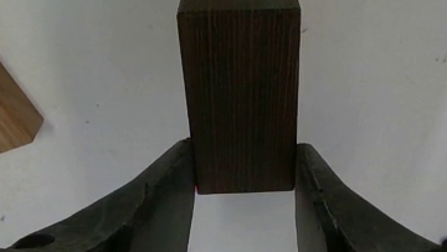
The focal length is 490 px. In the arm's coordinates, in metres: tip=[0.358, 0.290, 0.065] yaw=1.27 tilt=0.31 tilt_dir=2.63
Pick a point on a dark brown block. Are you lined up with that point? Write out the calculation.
Dark brown block: pixel (240, 82)
Where the gripper would land: (244, 152)
Offset right in the image ≈ -0.001 m
Offset up in the image ≈ 0.029 m
Image right, in the arm's axes = (cos(yaw), sin(yaw)) = (cos(1.27), sin(1.27)) = (0.296, 0.955)
Image up, in the arm's axes = (-sin(yaw), cos(yaw)) = (-0.955, 0.296)
Move = offset right * image right + offset up * image up = -0.001 * (0.296, 0.955) + 0.029 * (-0.955, 0.296) = (-0.028, 0.008) m
Target = tip + move = (0.358, 0.290) + (-0.028, 0.008) = (0.330, 0.298) m
Length of the move = sqrt((-0.028)^2 + 0.008^2) = 0.029 m
Lined up (within 0.02 m)? 0.029 >= 0.02, so no
